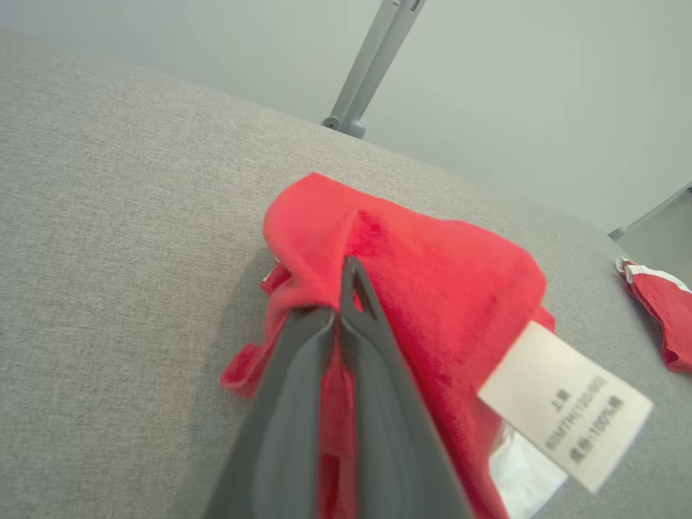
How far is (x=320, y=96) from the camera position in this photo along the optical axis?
677 millimetres

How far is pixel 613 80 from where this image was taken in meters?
0.719

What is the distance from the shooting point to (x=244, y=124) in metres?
0.328

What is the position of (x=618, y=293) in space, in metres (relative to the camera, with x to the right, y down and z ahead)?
(0.362, 0.045, 0.474)

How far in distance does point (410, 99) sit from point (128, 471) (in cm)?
73.8

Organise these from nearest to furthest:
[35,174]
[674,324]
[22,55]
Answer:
[35,174] → [22,55] → [674,324]

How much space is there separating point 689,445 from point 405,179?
1.312 ft

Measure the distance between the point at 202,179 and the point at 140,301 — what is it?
0.367 feet

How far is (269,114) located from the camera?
35.7 cm

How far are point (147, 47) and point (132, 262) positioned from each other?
54.1 cm

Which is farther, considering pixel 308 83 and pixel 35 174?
pixel 308 83

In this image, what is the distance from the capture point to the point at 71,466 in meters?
0.142

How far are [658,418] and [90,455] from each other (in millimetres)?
480

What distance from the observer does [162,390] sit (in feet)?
0.569

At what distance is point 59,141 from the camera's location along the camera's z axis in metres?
0.224

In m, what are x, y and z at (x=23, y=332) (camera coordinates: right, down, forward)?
(-0.157, 0.036, 0.157)

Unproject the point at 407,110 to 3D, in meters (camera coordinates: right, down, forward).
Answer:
(0.130, -0.313, 0.733)

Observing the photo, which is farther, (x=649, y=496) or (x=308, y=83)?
(x=308, y=83)

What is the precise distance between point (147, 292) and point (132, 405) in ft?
0.203

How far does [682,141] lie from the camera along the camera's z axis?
0.879 metres

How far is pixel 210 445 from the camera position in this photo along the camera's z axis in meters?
0.172

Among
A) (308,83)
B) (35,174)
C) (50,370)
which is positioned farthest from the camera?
(308,83)

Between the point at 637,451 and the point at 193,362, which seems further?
the point at 637,451
